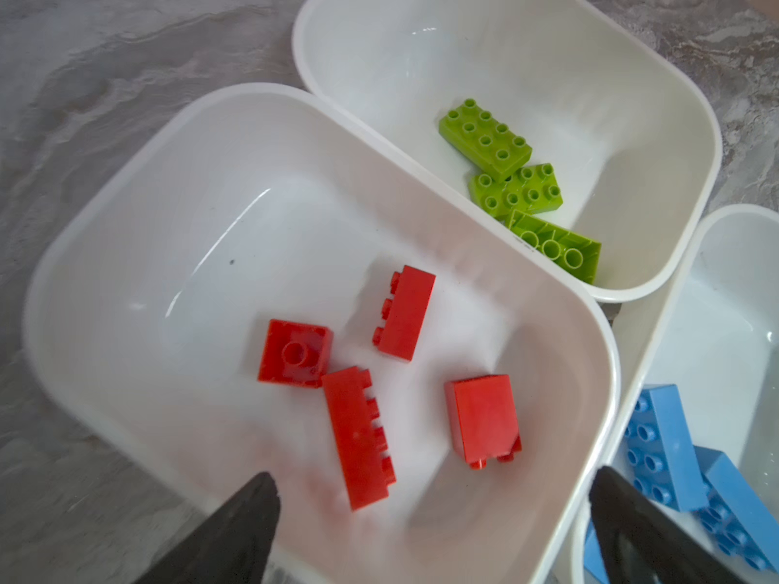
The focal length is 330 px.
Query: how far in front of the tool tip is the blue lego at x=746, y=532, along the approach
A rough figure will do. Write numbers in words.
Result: five centimetres
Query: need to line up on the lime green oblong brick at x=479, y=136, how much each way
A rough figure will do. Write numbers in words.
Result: four centimetres right, then eight centimetres up
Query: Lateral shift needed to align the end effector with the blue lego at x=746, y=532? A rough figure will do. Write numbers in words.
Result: eighteen centimetres right
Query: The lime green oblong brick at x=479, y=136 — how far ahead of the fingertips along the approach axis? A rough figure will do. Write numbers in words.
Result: twenty centimetres
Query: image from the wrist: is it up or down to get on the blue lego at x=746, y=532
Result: down
